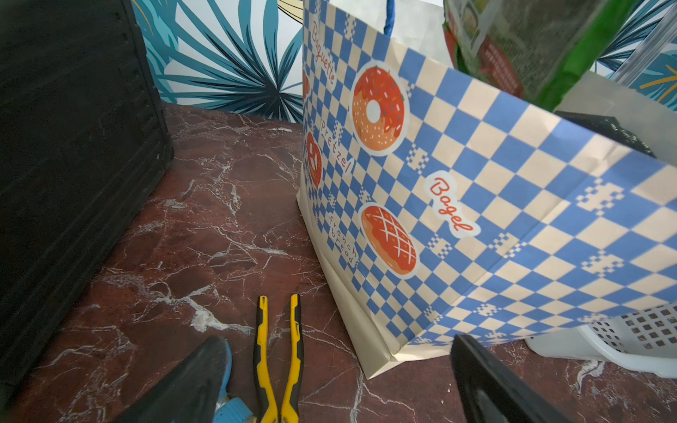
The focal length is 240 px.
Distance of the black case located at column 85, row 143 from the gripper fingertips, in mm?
299

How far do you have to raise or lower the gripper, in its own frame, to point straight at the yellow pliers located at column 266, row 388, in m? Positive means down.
+0.158

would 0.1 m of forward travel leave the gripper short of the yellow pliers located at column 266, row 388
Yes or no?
no

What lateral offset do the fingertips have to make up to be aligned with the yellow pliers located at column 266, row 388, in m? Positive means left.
+0.069

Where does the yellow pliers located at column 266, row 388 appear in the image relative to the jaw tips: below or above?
below

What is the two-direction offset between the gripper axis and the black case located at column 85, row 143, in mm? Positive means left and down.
(+243, -39)

